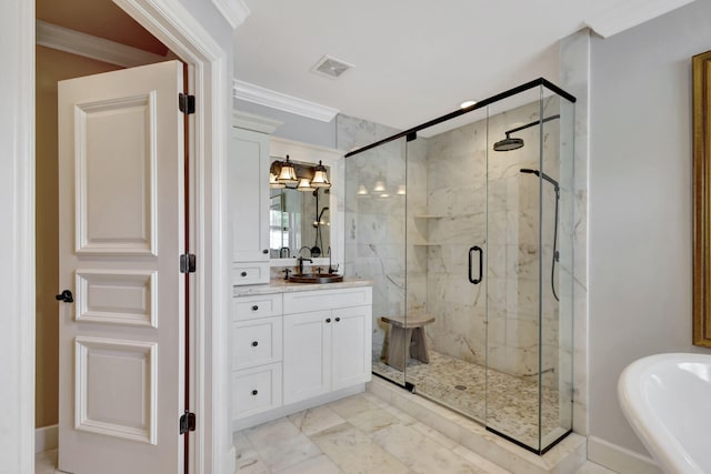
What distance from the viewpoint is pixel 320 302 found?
2.55 meters

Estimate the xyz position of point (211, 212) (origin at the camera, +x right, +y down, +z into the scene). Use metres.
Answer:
(-0.70, -0.12, 1.64)

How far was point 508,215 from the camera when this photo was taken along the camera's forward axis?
2.76 meters

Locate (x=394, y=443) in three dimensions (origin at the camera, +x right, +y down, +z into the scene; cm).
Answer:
(25, 130, 212)

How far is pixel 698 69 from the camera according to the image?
5.33 feet

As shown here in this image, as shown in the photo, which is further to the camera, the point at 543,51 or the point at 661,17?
the point at 543,51

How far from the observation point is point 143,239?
165cm

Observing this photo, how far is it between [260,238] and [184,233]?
86cm

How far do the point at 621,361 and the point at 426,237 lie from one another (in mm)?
1789

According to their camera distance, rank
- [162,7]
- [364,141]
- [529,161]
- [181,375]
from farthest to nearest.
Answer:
[364,141]
[529,161]
[181,375]
[162,7]

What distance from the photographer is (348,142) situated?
3.43 m

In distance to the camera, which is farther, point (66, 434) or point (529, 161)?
point (529, 161)

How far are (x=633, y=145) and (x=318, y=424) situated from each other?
258cm

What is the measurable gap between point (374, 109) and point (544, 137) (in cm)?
168

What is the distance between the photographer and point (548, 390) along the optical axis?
2.00 metres

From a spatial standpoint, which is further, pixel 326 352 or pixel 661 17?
pixel 326 352

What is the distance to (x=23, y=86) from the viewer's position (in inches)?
29.1

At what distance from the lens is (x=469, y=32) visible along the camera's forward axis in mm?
2070

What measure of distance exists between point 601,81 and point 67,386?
3386 mm

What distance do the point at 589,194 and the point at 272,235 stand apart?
229cm

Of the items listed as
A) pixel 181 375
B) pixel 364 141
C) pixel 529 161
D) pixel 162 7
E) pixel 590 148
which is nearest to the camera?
pixel 162 7

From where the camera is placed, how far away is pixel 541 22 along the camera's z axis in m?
1.96

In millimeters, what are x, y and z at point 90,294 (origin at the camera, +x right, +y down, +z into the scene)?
(-1348, 294, 1710)
